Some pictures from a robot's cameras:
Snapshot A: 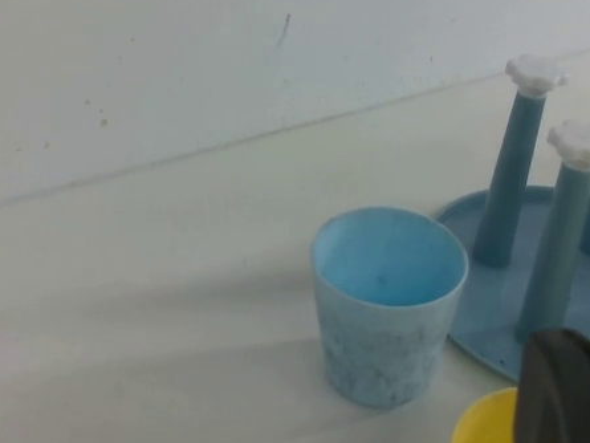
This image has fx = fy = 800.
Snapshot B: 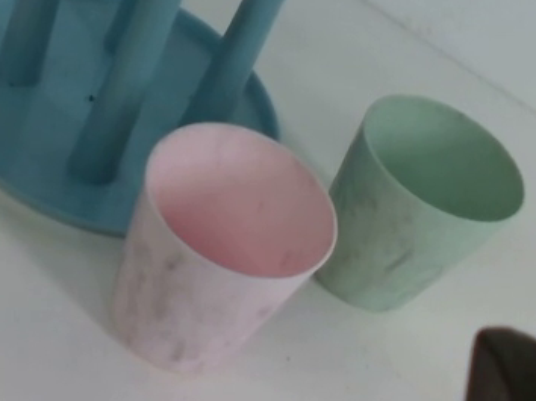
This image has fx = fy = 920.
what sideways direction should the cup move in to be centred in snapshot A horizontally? left
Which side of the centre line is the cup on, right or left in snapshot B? right
